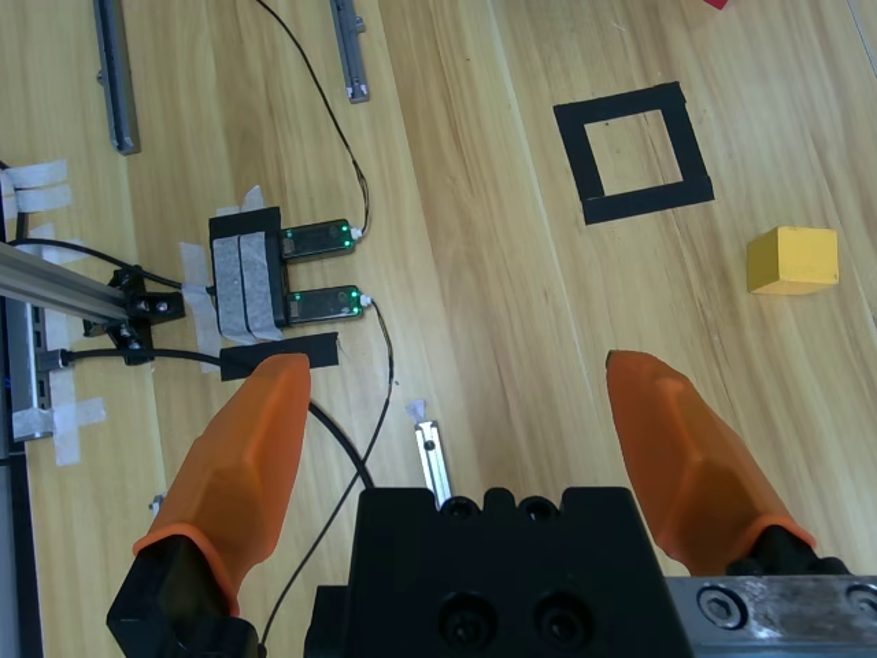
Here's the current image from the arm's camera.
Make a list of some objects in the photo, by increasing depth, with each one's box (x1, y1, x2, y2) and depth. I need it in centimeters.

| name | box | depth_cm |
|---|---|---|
| silver metal bracket | [666, 576, 877, 658] | 7.1 |
| yellow cube | [747, 226, 839, 295] | 36.2 |
| silver metal bracket | [415, 421, 452, 509] | 38.3 |
| small black circuit board | [286, 285, 363, 326] | 39.0 |
| black tape strip | [219, 332, 338, 381] | 39.7 |
| black tape strip | [586, 177, 714, 223] | 41.1 |
| black tape square | [554, 82, 714, 225] | 41.2 |
| black tape strip | [662, 104, 708, 181] | 41.8 |
| silver metal bracket | [95, 0, 141, 155] | 42.0 |
| black tape strip | [554, 104, 606, 204] | 42.1 |
| silver metal bracket | [330, 0, 370, 103] | 42.4 |
| black tape strip | [562, 82, 687, 125] | 42.4 |

